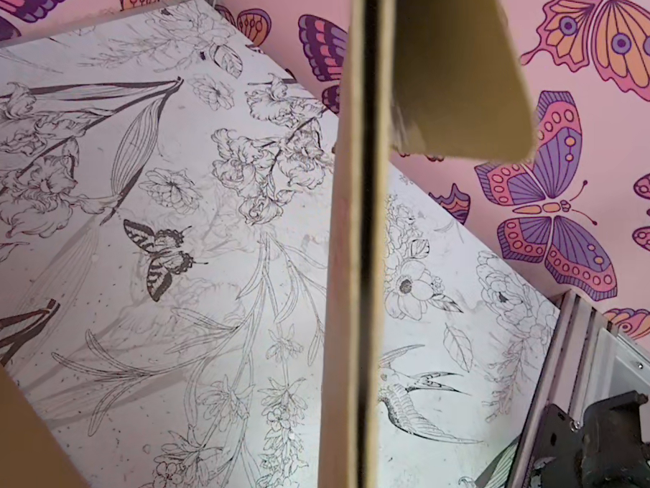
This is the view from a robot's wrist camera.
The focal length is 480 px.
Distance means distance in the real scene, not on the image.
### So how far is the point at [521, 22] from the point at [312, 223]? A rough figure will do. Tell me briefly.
Looks like 340 mm.

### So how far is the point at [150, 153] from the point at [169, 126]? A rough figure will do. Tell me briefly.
Looks like 51 mm.

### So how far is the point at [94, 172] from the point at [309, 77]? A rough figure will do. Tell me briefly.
Looks like 388 mm.

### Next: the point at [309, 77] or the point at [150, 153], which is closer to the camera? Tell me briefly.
Should be the point at [150, 153].

